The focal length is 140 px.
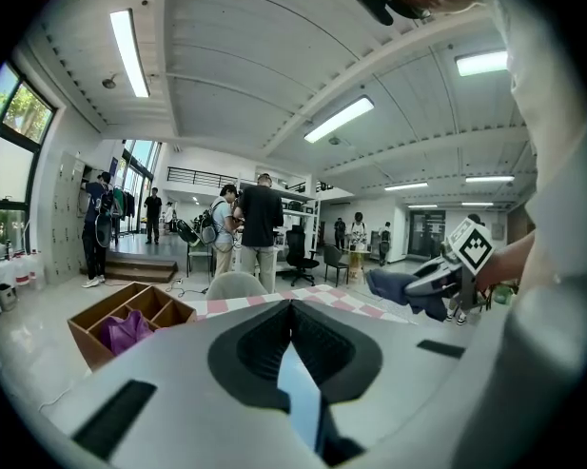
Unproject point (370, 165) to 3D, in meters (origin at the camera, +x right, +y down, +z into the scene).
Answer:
(1.845, -1.646, 2.987)

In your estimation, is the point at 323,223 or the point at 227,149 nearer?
the point at 227,149

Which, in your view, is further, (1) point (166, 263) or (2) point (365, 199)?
(2) point (365, 199)

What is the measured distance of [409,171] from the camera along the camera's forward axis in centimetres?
309.5

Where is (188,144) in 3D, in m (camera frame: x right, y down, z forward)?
(-2.220, -1.915, 2.317)

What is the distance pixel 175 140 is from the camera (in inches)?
82.82

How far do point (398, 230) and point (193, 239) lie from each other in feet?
21.56

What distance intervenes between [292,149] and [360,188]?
3.16 metres

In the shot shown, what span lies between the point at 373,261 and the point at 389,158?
4.00m

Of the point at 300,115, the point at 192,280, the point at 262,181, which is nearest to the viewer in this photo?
the point at 262,181

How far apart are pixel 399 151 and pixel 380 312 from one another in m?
3.25

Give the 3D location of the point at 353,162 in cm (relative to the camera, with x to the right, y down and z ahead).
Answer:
(153.2, -183.3, 326.6)

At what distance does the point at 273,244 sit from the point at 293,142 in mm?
2401

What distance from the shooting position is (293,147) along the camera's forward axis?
300.7 cm

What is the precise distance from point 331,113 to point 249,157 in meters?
2.11

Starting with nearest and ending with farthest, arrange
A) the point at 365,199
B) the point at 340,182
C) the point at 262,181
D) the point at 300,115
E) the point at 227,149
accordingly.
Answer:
the point at 262,181
the point at 300,115
the point at 227,149
the point at 340,182
the point at 365,199

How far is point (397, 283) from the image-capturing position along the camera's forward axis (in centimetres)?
25.1

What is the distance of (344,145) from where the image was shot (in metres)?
2.64

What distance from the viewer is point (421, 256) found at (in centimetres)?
502.4

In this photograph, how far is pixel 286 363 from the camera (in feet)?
0.75

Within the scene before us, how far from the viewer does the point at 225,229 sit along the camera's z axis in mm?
1647

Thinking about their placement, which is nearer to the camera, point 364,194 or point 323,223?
point 364,194

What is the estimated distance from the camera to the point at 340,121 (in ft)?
5.11
